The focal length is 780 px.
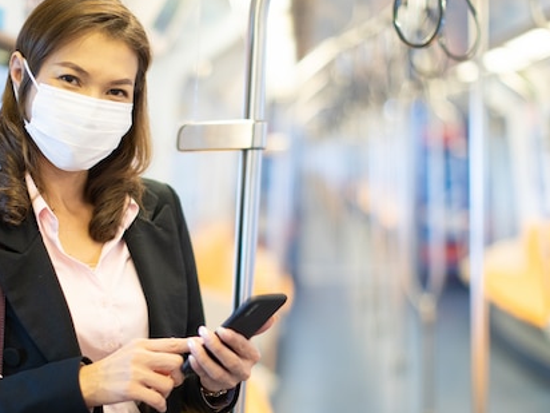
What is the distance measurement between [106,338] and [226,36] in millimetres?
2553

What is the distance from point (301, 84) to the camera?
1057 centimetres

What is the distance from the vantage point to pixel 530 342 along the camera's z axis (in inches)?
241

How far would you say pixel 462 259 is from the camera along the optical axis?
10.3 metres

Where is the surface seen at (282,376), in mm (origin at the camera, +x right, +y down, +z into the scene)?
(54, 1245, 5672)

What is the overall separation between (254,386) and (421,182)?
815cm

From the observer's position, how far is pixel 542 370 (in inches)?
239

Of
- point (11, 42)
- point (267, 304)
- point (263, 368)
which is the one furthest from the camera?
point (263, 368)

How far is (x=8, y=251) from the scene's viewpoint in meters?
1.15

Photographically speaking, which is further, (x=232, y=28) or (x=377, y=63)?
(x=377, y=63)

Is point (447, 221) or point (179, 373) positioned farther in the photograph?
point (447, 221)

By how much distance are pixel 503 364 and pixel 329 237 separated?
10.0 meters

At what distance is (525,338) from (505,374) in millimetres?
405

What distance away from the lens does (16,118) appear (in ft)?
4.20

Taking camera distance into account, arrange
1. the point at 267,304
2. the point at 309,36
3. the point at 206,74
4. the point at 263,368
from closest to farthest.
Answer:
the point at 267,304 < the point at 206,74 < the point at 263,368 < the point at 309,36

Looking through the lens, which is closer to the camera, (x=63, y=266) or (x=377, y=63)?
(x=63, y=266)

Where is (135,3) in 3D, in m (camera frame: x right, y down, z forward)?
(-0.38, -0.55, 2.11)

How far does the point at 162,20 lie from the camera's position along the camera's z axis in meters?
2.62

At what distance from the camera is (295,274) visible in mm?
11038

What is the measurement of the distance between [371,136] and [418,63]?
4690mm

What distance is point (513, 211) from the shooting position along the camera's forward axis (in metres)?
8.07

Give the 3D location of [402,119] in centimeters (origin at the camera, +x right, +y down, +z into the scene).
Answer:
(100, -68, 620)

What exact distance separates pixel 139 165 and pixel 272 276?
4.30m
